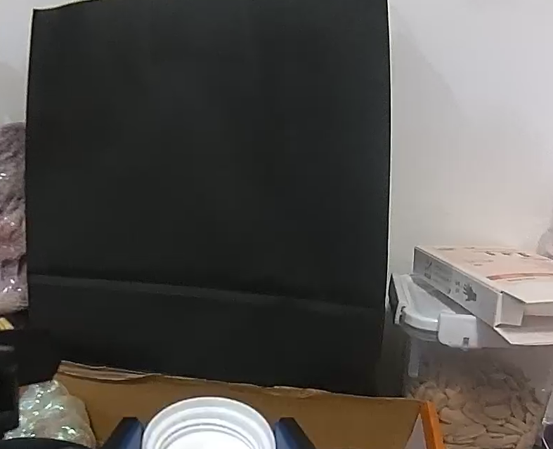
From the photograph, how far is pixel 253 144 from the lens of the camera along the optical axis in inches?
11.84

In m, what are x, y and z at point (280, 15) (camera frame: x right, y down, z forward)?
(0.005, -0.121, 0.286)

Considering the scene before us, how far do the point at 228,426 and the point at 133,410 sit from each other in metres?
0.228

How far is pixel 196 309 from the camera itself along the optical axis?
0.321 metres

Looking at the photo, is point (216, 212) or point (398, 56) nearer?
point (216, 212)

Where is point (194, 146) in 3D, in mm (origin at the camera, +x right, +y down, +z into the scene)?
(-48, -48, 311)

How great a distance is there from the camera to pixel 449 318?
280 mm

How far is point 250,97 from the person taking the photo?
0.298 metres

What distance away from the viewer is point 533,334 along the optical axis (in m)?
0.243

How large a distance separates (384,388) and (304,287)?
0.081m

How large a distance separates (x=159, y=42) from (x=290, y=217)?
0.138m

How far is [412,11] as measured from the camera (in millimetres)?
377

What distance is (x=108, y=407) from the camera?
32.9cm

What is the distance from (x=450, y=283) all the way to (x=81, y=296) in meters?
0.243

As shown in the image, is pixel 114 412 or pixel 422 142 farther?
pixel 422 142

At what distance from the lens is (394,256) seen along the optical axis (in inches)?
15.91

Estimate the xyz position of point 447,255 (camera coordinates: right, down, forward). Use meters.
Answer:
(0.115, 0.017, 0.336)

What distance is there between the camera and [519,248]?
387 mm

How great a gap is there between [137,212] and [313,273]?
118mm

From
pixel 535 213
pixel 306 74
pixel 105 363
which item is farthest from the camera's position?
pixel 535 213

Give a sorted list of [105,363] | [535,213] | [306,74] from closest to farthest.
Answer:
[306,74]
[105,363]
[535,213]

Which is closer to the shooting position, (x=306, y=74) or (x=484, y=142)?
(x=306, y=74)

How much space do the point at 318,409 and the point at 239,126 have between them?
17.4cm
